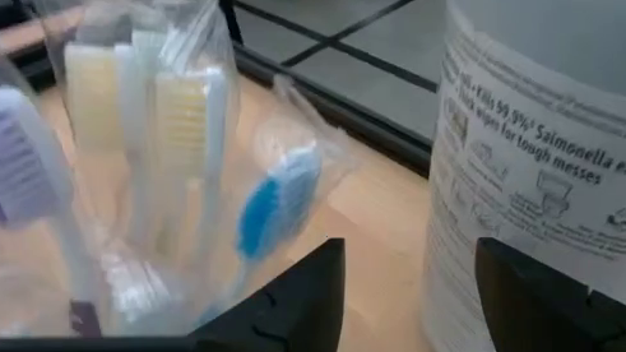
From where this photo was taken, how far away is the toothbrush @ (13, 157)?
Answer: approx. 3.4 inches
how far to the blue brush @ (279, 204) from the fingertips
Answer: approx. 1.5 inches
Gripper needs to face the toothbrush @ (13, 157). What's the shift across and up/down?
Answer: left: 3.4 inches / up: 1.2 inches
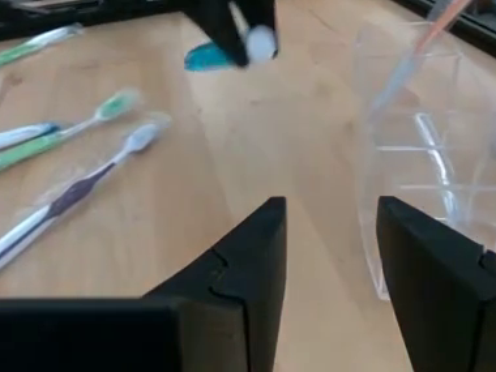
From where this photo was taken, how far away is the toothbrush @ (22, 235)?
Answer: approx. 10.4 inches
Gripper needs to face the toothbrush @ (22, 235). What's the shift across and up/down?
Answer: left: 7.1 inches / down: 3.7 inches
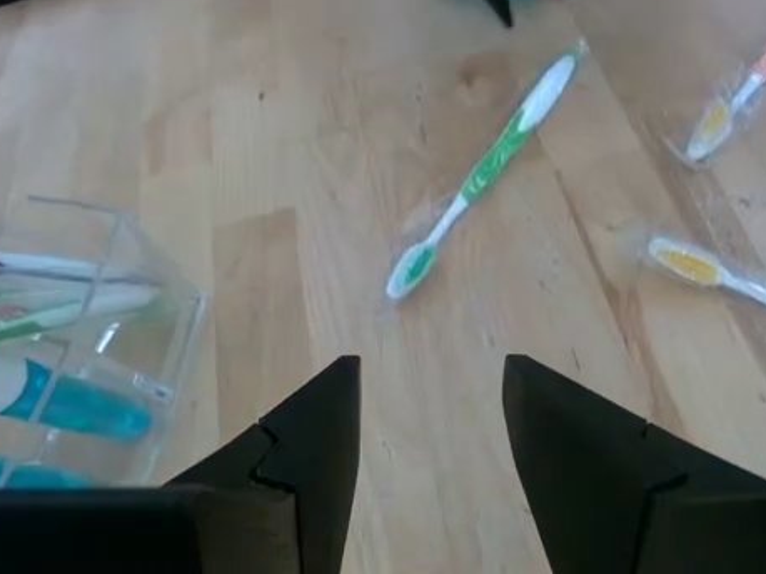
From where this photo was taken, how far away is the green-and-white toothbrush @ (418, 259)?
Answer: approx. 10.1 inches
